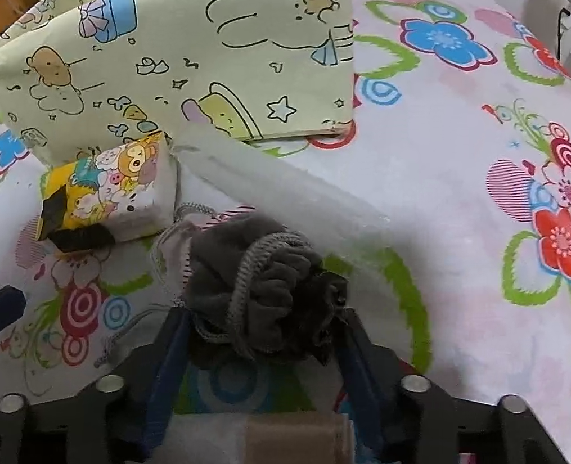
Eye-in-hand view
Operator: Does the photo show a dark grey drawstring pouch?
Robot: Yes
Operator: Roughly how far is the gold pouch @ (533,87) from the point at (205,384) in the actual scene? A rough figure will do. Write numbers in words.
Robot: Gold pouch not visible
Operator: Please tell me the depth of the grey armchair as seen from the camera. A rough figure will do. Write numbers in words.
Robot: Not in the image
